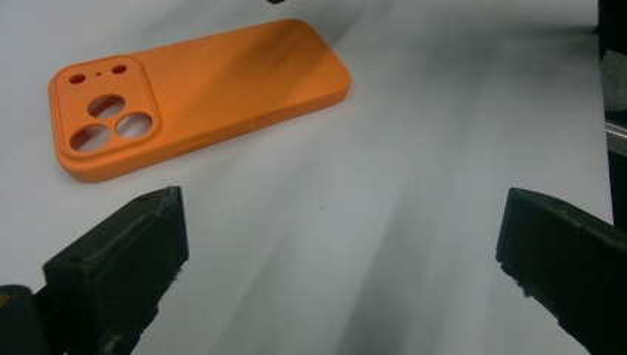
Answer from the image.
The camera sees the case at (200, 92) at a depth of 17.0 centimetres.
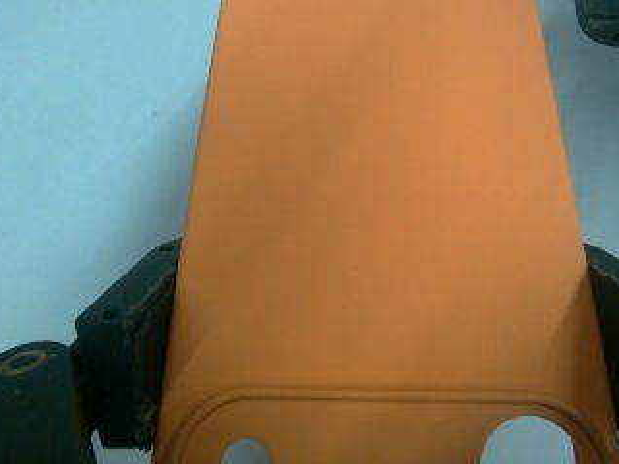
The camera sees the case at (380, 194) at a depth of 7.9 centimetres.
